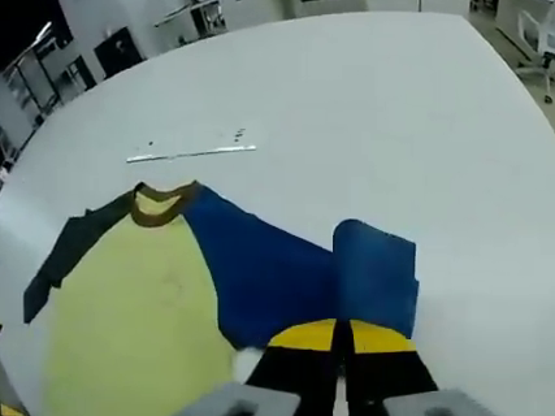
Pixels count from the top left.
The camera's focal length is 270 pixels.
Question: How far is the surface at (170, 324) from where the picture was taken? Report lengths in mm. Tell me briefly.
Answer: It's roughly 253 millimetres from the lens.

Question: Give me the depth of the surface at (432, 143). Report lengths in mm. Tell me briefly.
Answer: The depth is 289 millimetres.

Question: How far does the camera sit from the surface at (313, 87)? Report lengths in mm. Tell me briefly.
Answer: It's roughly 426 millimetres from the lens.

Question: Estimate, in the real 3D scene, the distance from the surface at (170, 324) to the surface at (278, 163). Report lengths in mm. Tell me briefly.
Answer: roughly 228 millimetres

Question: Of the surface at (456, 299) and the surface at (278, 163), which one is farther from the camera? Tell me briefly.
Answer: The surface at (278, 163) is farther.

Question: Check whether the distance from the camera to the surface at (378, 68) exceeds 320 millimetres. Yes or no?
Answer: Yes.

Question: If I'm looking through this camera, how far away is the surface at (225, 230)? Report lengths in mm. Tell me briefly.
Answer: Around 298 millimetres.

Question: What distance separates the surface at (432, 143) from the surface at (225, 230)? Report lengths in mm. Tell me briefly.
Answer: That's roughly 265 millimetres.

